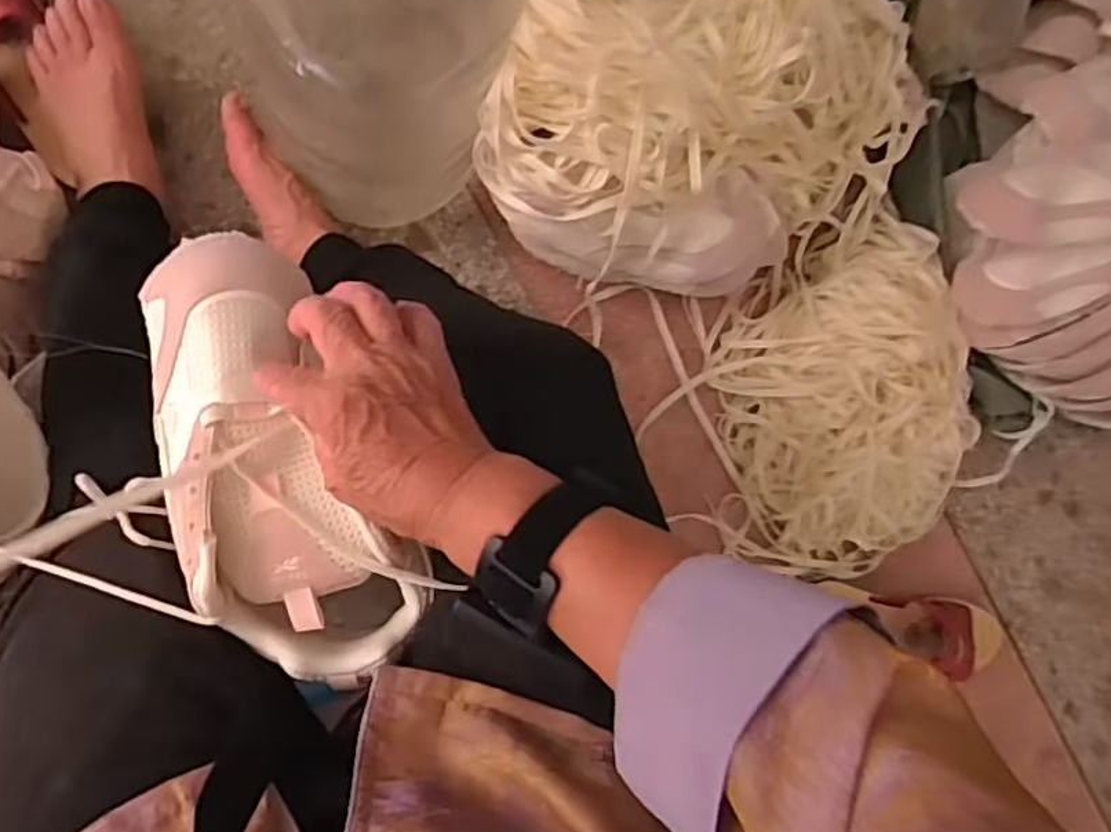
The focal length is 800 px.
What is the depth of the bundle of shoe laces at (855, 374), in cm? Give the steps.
Edge pixels: (873, 217), (873, 569)
Physical size ≈ 35.4 cm
Size in the image = 569 - 217 = 352 px
Depth = focal length × physical size / size in the image = 800 × 35.4 / 352 = 80.5 cm
